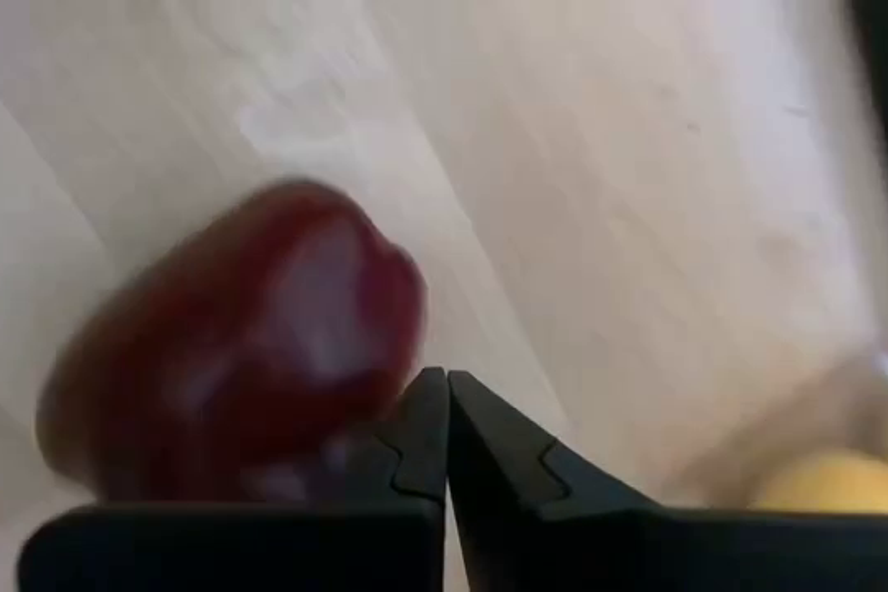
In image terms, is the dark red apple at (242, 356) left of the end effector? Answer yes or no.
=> Yes
